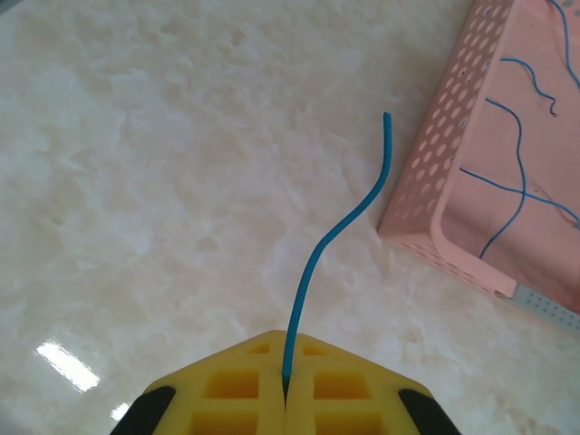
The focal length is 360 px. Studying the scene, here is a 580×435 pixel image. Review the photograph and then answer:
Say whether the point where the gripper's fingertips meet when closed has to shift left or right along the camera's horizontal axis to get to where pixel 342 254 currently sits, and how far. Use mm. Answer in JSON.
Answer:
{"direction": "right", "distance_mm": 43}

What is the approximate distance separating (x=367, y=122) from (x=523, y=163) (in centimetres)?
14.9

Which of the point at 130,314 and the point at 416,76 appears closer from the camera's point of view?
the point at 130,314

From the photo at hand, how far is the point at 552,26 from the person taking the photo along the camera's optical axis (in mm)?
332

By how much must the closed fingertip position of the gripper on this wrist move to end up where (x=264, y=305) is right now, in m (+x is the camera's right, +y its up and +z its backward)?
(-0.015, -0.026, -0.159)

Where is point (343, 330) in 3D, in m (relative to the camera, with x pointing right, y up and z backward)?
(0.044, -0.081, -0.264)

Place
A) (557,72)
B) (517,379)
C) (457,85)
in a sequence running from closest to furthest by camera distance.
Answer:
(457,85)
(517,379)
(557,72)

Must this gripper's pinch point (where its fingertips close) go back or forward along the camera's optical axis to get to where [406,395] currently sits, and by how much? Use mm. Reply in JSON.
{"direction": "back", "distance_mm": 32}

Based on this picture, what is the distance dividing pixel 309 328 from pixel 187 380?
0.655ft

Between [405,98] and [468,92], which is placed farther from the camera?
[405,98]

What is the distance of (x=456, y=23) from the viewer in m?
0.315

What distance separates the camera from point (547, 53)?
32.9 cm

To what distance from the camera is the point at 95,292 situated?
229mm

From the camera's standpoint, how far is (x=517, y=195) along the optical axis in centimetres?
30.7

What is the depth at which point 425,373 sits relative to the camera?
0.275 metres

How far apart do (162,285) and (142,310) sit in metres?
0.020

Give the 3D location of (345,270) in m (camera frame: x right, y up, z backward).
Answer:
(0.046, -0.038, -0.268)

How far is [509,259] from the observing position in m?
0.300

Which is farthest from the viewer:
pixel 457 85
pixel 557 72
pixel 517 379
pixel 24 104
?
pixel 557 72

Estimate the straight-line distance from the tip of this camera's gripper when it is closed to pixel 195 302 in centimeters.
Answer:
16.2

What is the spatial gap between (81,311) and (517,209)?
34.7 cm

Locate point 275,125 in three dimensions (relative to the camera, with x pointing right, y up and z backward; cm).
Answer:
(-0.7, 7.1, -26.7)

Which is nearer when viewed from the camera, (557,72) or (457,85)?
(457,85)

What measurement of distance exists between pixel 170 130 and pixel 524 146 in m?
0.300

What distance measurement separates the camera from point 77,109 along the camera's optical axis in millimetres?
237

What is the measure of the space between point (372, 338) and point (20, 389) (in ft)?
0.767

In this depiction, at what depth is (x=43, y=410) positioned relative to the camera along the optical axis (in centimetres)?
21.6
